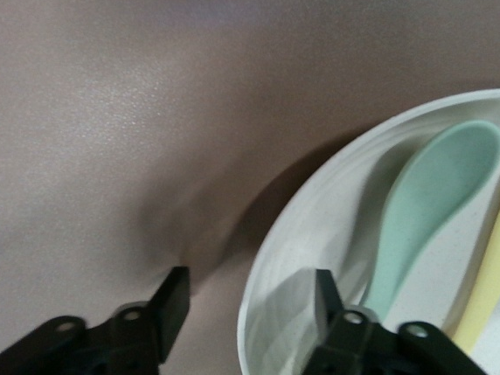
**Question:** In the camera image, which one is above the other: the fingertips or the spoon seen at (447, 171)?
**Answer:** The spoon seen at (447, 171)

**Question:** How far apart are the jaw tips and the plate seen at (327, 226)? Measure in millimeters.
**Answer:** Around 52 mm

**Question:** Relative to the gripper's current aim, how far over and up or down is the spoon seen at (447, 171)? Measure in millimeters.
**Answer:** Right by 81 mm and up by 63 mm

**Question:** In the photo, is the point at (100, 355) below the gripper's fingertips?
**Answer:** Yes

